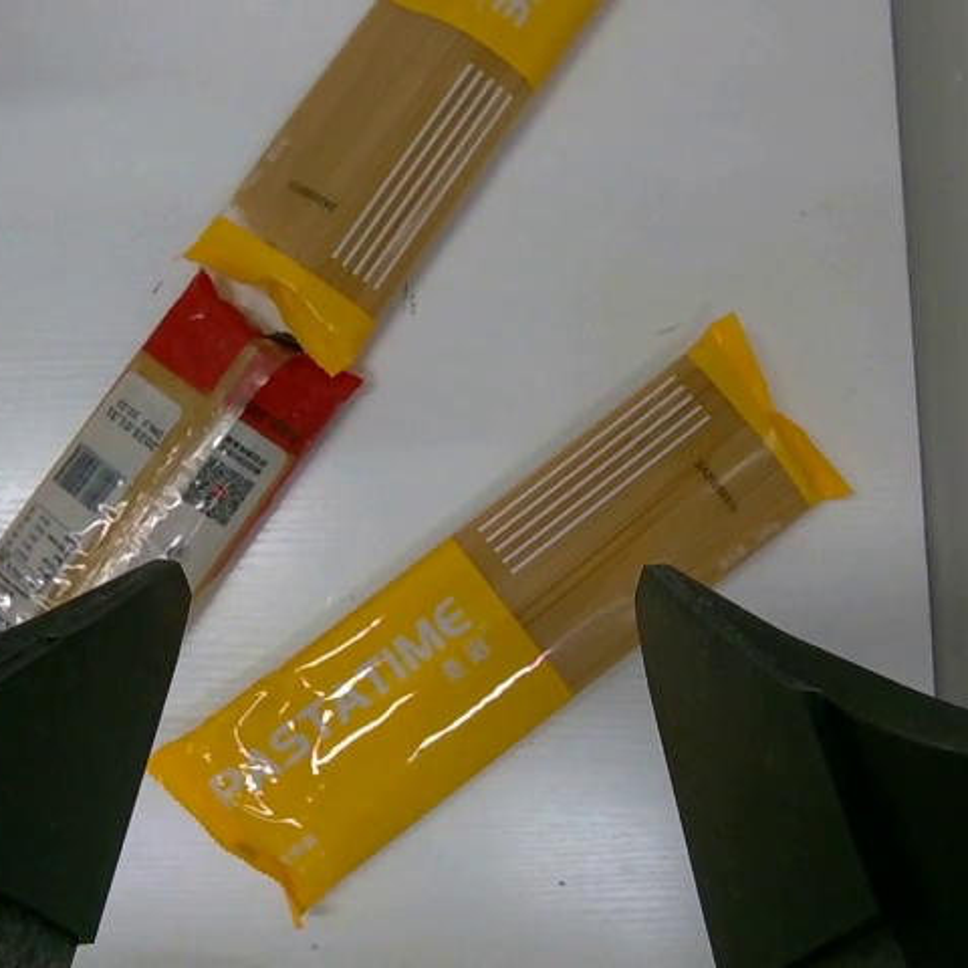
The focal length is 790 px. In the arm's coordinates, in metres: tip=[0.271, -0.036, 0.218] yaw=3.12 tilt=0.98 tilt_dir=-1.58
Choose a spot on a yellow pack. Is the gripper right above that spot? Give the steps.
Yellow pack: at (333, 755)
Spot straight below the gripper: (437, 574)
Error right in the picture ≈ -0.043 m
Error up in the picture ≈ -0.075 m
Picture right, in the arm's axes = (cos(yaw), sin(yaw)) = (cos(3.12), sin(3.12)) = (-1.000, 0.022)
Picture up, in the arm's axes = (-sin(yaw), cos(yaw)) = (-0.022, -1.000)
Move = error right × picture right + error up × picture up = -0.043 × (-1.000, 0.022) + (-0.075) × (-0.022, -1.000) = (0.045, 0.074) m
Goal = tip + move = (0.271, -0.036) + (0.045, 0.074) = (0.316, 0.038) m
Length of the move = √(0.045² + 0.074²) = 0.087 m
Lined up (within 0.02 m)? 0.087 ≥ 0.02, so no
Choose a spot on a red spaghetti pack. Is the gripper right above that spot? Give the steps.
Red spaghetti pack: at (172, 472)
Spot straight below the gripper: (437, 574)
Error right in the picture ≈ -0.114 m
Error up in the picture ≈ 0.043 m
Picture right, in the arm's axes = (cos(yaw), sin(yaw)) = (cos(3.12), sin(3.12)) = (-1.000, 0.022)
Picture up, in the arm's axes = (-sin(yaw), cos(yaw)) = (-0.022, -1.000)
Move = error right × picture right + error up × picture up = -0.114 × (-1.000, 0.022) + 0.043 × (-0.022, -1.000) = (0.113, -0.046) m
Goal = tip + move = (0.271, -0.036) + (0.113, -0.046) = (0.384, -0.082) m
Length of the move = √(0.113² + (-0.046)²) = 0.122 m
Lined up (within 0.02 m)? 0.122 ≥ 0.02, so no
